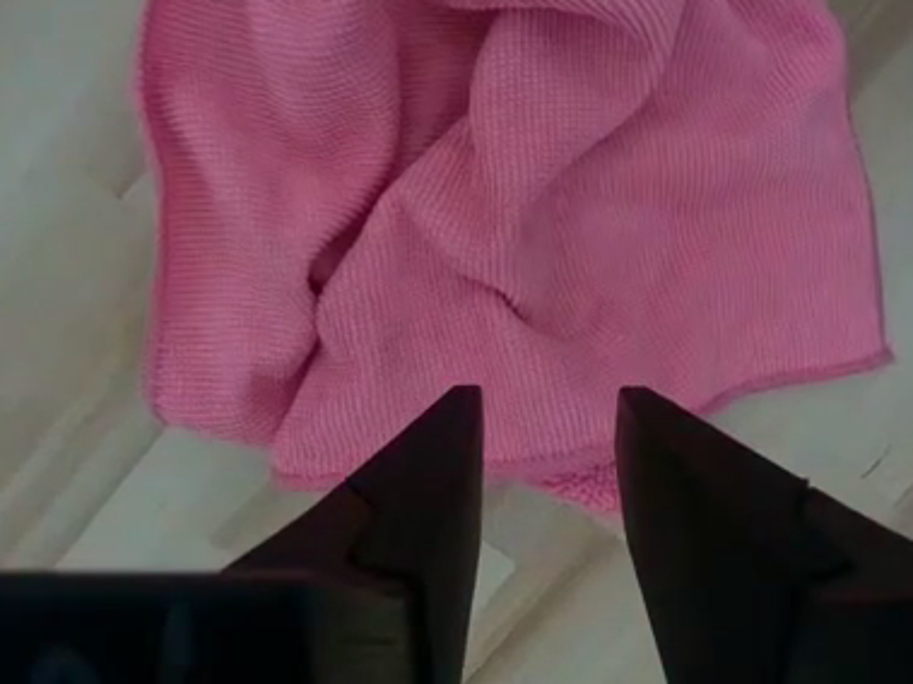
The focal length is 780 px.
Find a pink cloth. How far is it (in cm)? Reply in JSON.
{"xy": [507, 143], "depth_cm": 19.1}
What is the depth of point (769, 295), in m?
0.236
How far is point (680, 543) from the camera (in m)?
0.081
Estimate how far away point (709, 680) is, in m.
0.075
